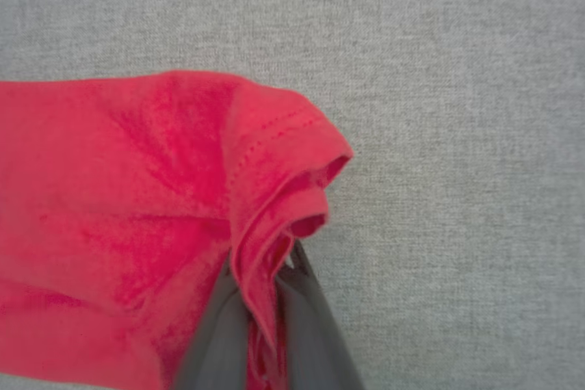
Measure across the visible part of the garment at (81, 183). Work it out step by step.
True size ≈ 13.9 cm
Edges: (41, 378), (103, 79)
Size in pixels = √((103 - 41)² + (378 - 79)²) = 305 px
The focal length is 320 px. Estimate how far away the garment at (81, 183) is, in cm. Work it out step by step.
Distance = focal length · true size / size in pixels = 320 · 13.9 / 305 = 14.6 cm
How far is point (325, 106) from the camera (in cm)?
12.8
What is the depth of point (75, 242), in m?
0.14
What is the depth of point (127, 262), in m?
0.13
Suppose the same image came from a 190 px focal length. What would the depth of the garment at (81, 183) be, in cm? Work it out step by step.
Distance = focal length · true size / size in pixels = 190 · 13.9 / 305 = 8.7 cm
